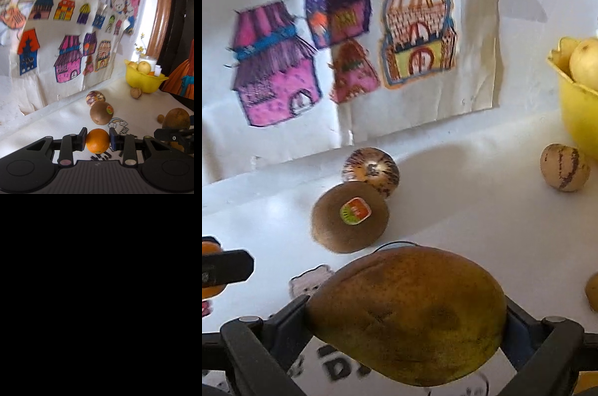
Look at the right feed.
Confirm or deny: the large brownish-green mango located at (x=407, y=321) is wider than 9.4 cm. (Y/N)
N
Looking at this photo, what's the depth of the purple-striped round fruit located at (x=371, y=172)?
~32.7 cm
Farther one, the sticker located at (x=357, y=210) or the large brownish-green mango located at (x=407, y=321)?
The sticker
What depth does the camera see the smaller striped fruit located at (x=565, y=166) at?
~31.9 cm
